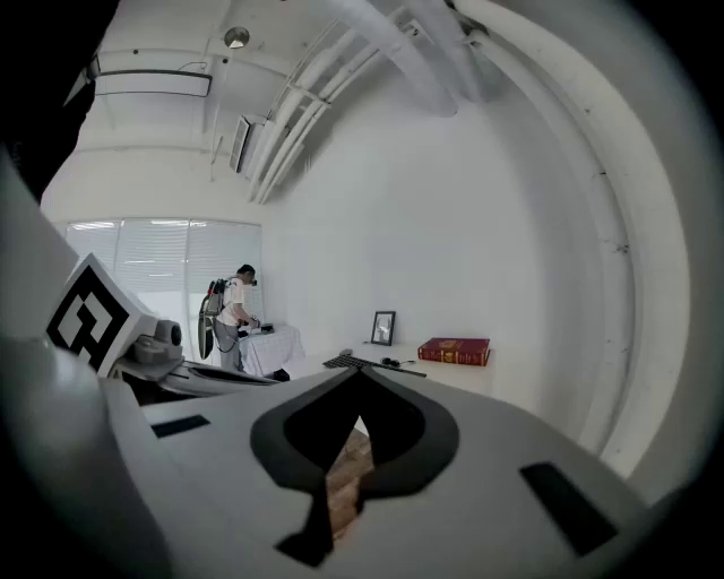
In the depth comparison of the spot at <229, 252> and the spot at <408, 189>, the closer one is the spot at <408, 189>.
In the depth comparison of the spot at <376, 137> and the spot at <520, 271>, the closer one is the spot at <520, 271>.
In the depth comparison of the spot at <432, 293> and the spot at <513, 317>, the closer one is the spot at <513, 317>.
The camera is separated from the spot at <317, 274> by 163.6 cm.
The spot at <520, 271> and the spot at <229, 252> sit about 308.6 cm from each other.
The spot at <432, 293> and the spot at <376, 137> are 118.2 cm apart.
